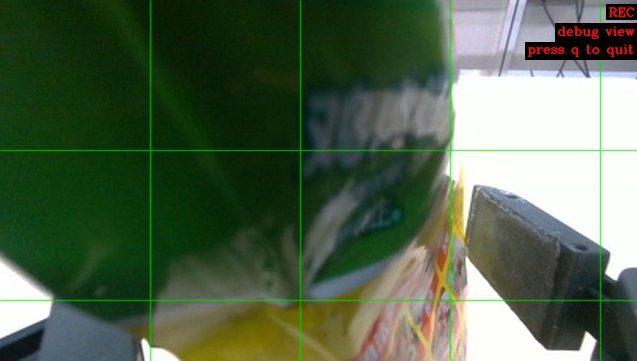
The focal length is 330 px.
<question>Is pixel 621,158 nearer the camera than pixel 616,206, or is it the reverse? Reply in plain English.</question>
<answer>Pixel 616,206 sits closer.</answer>
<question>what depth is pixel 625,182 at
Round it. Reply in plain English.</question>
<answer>Somewhere near 21cm.</answer>
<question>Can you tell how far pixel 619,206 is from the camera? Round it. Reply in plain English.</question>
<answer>Approximately 19cm.</answer>
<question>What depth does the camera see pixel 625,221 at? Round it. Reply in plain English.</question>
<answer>The depth is 18cm.</answer>
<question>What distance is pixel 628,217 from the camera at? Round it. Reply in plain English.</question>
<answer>That's 18cm.</answer>
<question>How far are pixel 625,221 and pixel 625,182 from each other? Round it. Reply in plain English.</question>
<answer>Around 4cm.</answer>
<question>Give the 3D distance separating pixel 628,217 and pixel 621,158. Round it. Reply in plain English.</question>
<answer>My estimate is 7cm.</answer>
